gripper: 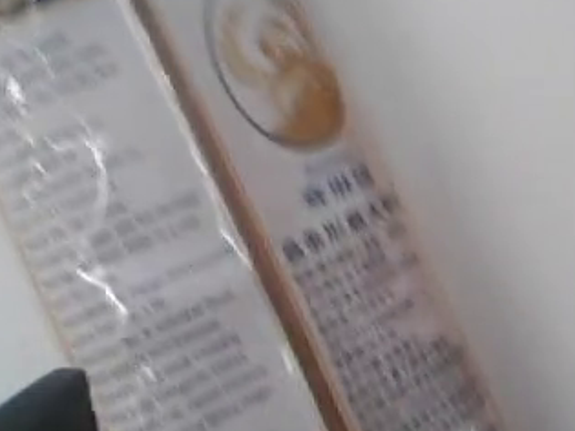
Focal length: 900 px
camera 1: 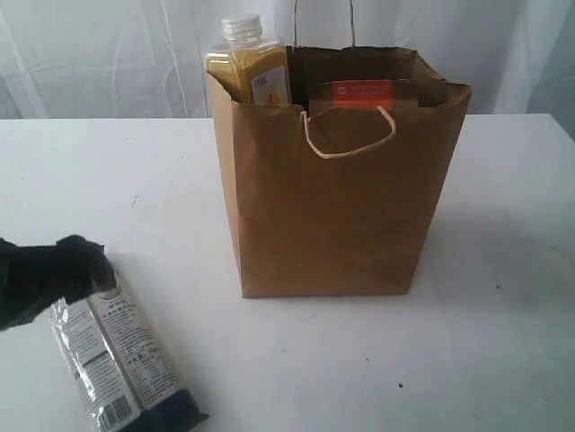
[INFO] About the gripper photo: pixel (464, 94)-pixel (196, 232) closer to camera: Pixel (196, 232)
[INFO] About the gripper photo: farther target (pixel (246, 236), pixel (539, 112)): Pixel (539, 112)
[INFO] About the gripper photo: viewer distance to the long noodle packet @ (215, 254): 206 mm
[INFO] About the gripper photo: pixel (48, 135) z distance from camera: 204 mm
